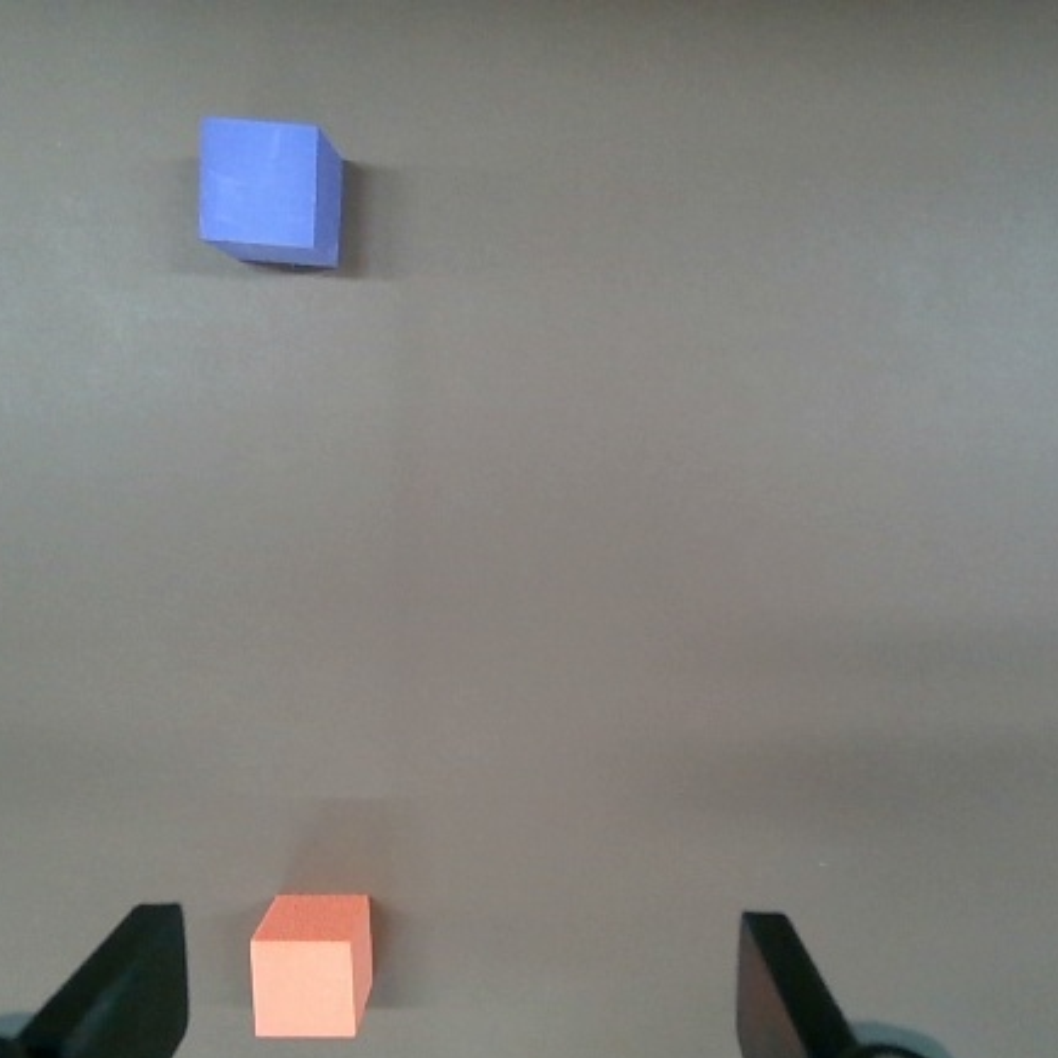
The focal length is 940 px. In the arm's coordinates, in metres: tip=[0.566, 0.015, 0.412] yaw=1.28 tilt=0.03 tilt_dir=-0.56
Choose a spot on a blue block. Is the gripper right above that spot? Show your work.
Blue block: at (271, 176)
Spot straight below the gripper: (514, 588)
Gap right in the image ≈ -0.121 m
Gap up in the image ≈ 0.224 m
Image right, in the arm's axes = (cos(yaw), sin(yaw)) = (cos(1.28), sin(1.28)) = (0.287, 0.958)
Image up, in the arm's axes = (-sin(yaw), cos(yaw)) = (-0.958, 0.287)
Move = gap right × image right + gap up × image up = -0.121 × (0.287, 0.958) + 0.224 × (-0.958, 0.287) = (-0.249, -0.052) m
Goal = tip + move = (0.566, 0.015) + (-0.249, -0.052) = (0.317, -0.037) m
Length of the move = √((-0.249)² + (-0.052)²) = 0.254 m
Lined up (within 0.02 m)? 0.254 ≥ 0.02, so no
